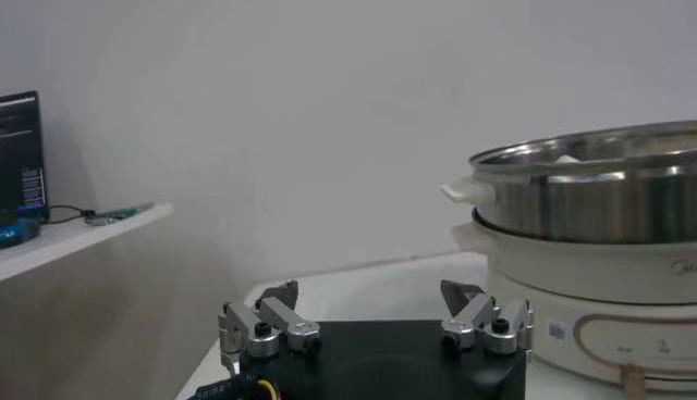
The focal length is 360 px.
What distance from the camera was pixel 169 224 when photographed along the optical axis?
76.9 cm

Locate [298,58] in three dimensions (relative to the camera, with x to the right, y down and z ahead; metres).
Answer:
(-0.103, -0.283, 0.695)

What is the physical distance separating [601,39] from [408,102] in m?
0.369

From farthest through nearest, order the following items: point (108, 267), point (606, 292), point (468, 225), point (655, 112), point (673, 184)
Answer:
point (108, 267)
point (655, 112)
point (468, 225)
point (606, 292)
point (673, 184)

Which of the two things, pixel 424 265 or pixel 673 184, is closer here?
pixel 673 184

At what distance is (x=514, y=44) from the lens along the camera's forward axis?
666 mm

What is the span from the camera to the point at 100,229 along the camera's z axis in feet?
1.589

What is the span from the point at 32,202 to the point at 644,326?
937 millimetres

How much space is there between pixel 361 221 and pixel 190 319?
45.0 cm

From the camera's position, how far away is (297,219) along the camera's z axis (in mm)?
753

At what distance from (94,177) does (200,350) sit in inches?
17.62

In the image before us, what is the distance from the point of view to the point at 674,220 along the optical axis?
27.7 centimetres

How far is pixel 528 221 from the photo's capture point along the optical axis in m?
0.349

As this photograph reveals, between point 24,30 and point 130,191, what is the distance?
37.3 cm

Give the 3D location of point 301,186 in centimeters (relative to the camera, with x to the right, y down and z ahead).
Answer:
(-10.5, -3.5, 74.1)

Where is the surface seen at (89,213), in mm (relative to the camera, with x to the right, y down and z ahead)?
(-506, 20, 684)

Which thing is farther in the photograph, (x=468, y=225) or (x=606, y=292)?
(x=468, y=225)

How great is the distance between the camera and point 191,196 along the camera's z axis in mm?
756

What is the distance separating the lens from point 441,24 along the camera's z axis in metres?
0.667

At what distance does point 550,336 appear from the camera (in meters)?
0.357

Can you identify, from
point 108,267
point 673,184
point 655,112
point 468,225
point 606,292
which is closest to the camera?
point 673,184

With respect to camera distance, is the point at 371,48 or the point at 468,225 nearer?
the point at 468,225

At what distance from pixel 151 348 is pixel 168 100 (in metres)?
0.563
